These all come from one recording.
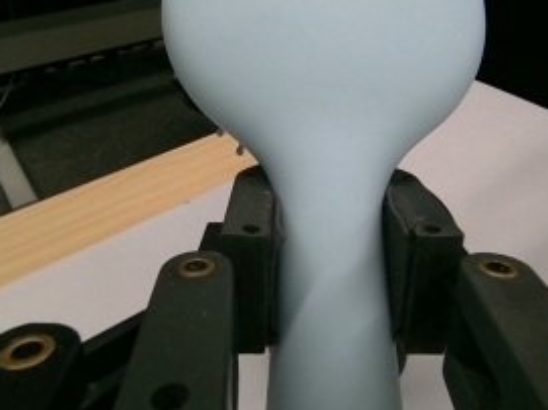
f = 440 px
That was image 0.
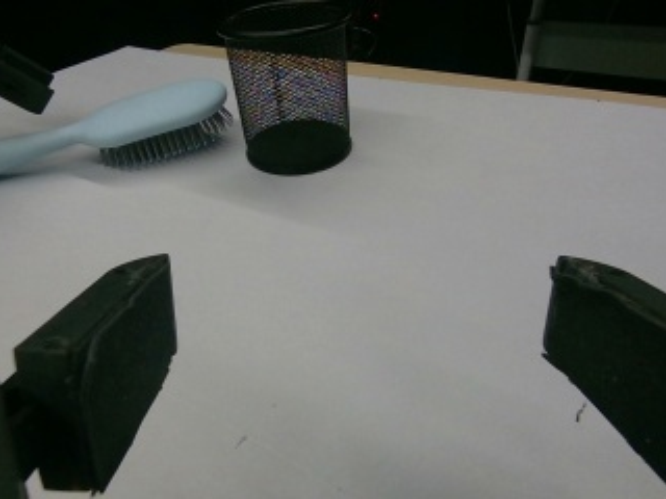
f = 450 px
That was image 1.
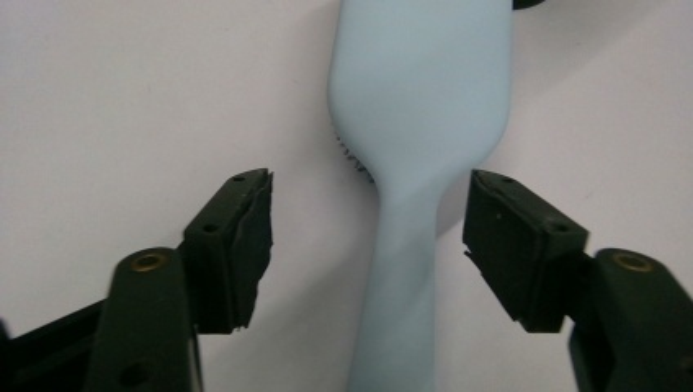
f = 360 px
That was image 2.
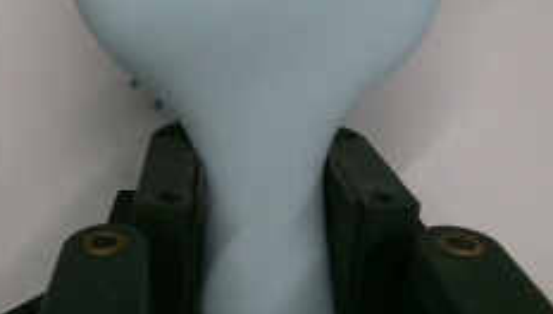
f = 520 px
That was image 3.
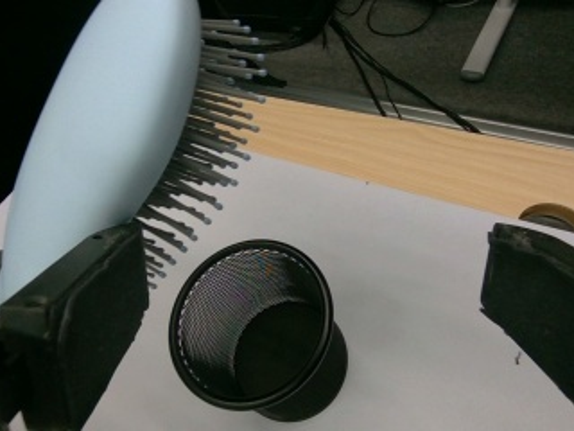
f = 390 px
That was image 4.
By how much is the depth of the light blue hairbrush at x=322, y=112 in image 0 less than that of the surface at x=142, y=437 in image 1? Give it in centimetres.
9.0 cm.
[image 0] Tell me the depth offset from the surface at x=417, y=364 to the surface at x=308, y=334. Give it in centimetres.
About -17.2 cm.
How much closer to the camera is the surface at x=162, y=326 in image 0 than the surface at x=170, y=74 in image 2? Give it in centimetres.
11.3 cm.
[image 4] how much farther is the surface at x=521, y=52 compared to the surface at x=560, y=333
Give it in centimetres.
About 119.6 cm.
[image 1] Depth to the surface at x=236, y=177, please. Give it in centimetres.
About 33.0 cm.
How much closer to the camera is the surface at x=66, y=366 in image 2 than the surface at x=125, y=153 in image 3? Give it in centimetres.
5.6 cm.
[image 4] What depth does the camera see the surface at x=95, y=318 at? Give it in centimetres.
About 6.7 cm.
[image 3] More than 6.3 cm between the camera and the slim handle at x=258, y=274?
Yes.
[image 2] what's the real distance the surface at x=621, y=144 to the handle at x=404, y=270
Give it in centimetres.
About 13.5 cm.
